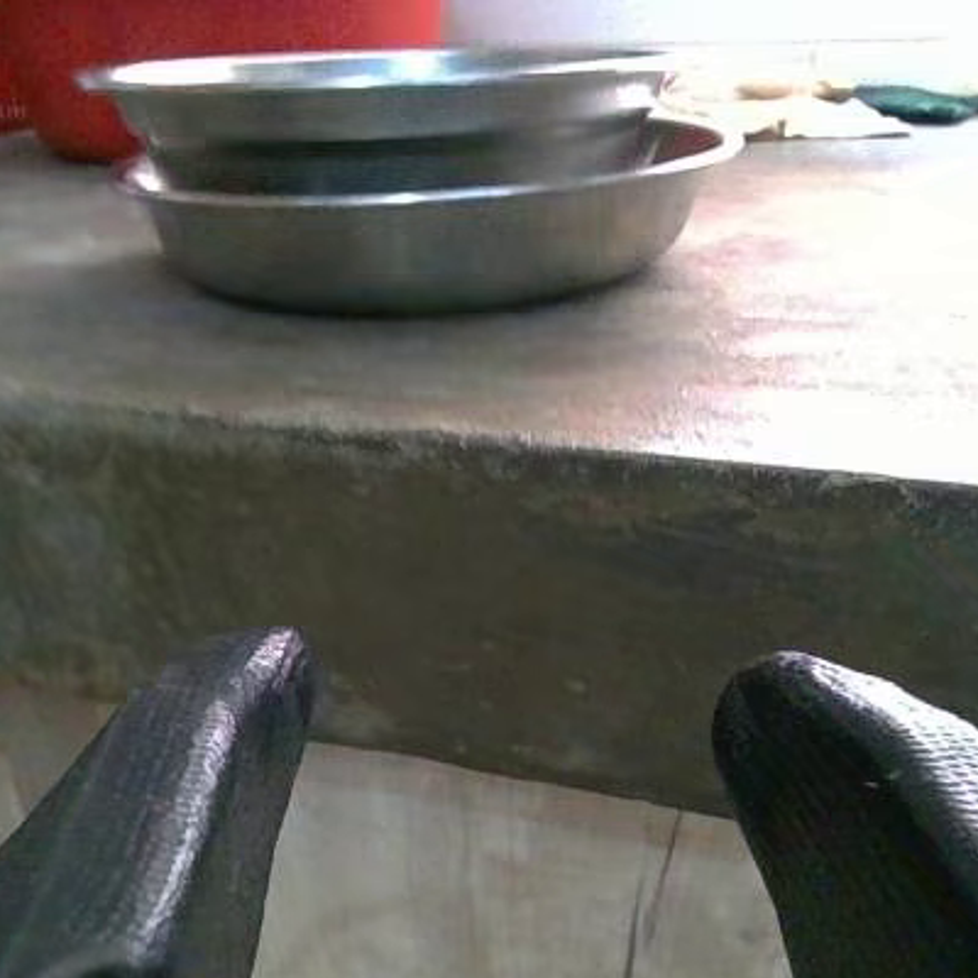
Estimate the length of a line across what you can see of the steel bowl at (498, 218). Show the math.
True size ≈ 13.2 cm
Endpoints: (163, 246), (691, 203)
Size in the image = √((691 - 163)² + (246 - 203)²) = 530 px
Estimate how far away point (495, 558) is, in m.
0.183
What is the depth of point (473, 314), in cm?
24.0
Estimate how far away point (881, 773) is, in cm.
7.3
